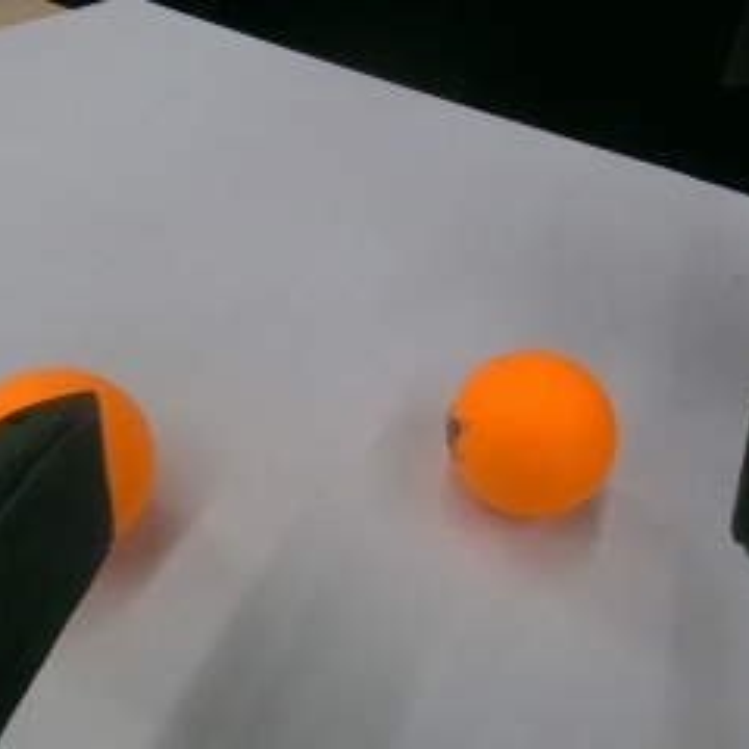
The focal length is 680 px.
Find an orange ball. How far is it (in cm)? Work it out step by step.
Pixel: (535, 432)
Edges: (447, 433), (616, 433)
Size in pixels = 616 − 447 = 169 px
True size ≈ 3.8 cm
Depth = focal length × true size ÷ size in pixels = 680 × 3.8 ÷ 169 = 15.3 cm
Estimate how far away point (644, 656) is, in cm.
15.0
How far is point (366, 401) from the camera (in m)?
0.196
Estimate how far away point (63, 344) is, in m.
0.196
